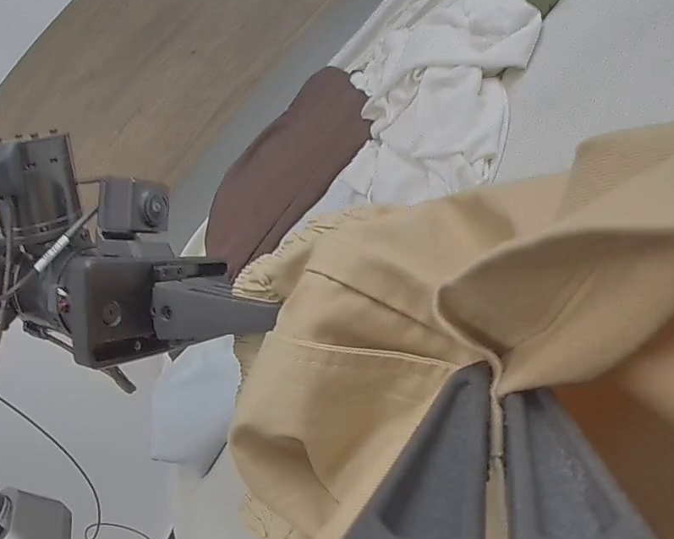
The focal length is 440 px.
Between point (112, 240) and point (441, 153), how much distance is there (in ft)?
0.685

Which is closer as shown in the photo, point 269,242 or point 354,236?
point 354,236

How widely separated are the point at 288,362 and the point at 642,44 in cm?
25.6

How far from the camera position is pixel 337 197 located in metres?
0.398

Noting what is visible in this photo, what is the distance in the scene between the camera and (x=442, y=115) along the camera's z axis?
0.294 meters

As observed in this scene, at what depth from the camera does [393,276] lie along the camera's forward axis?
6.11 inches

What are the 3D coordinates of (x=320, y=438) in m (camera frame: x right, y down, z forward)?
(-0.008, 0.059, 0.159)

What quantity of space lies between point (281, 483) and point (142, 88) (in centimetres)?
84.0

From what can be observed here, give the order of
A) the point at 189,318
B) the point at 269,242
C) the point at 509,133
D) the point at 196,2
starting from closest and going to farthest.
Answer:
1. the point at 189,318
2. the point at 509,133
3. the point at 269,242
4. the point at 196,2

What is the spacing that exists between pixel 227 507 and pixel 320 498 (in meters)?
0.209

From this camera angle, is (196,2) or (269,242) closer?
(269,242)

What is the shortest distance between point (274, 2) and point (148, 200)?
76.9 centimetres

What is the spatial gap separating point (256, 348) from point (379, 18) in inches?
29.06

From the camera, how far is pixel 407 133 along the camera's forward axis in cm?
32.4

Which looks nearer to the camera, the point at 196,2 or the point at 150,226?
the point at 150,226

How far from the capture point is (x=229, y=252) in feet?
1.689

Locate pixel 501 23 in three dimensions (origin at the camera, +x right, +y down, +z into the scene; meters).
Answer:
(0.126, -0.197, 0.298)

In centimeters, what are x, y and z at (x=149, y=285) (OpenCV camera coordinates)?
(-9.8, 1.1, 24.0)

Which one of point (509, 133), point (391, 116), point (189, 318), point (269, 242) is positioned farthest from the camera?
point (269, 242)

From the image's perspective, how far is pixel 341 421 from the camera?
6.20 inches

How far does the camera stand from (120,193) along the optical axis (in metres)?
0.248

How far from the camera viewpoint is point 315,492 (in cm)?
16.7

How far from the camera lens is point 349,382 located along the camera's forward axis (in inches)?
6.14
